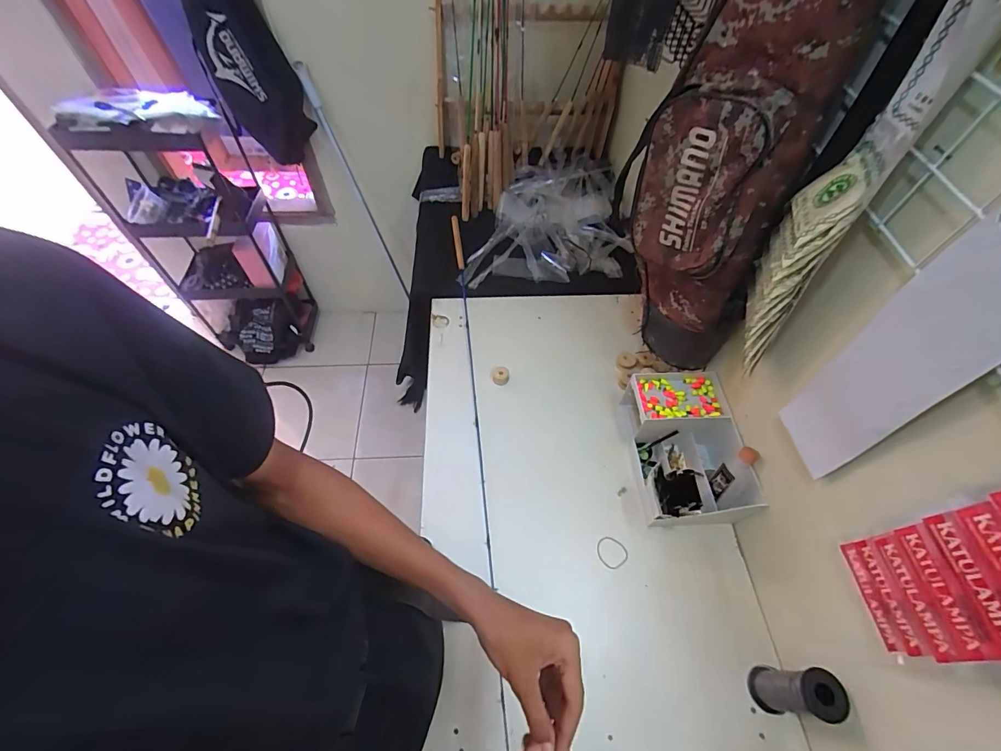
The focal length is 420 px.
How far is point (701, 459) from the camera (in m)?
0.645
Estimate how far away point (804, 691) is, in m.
0.487
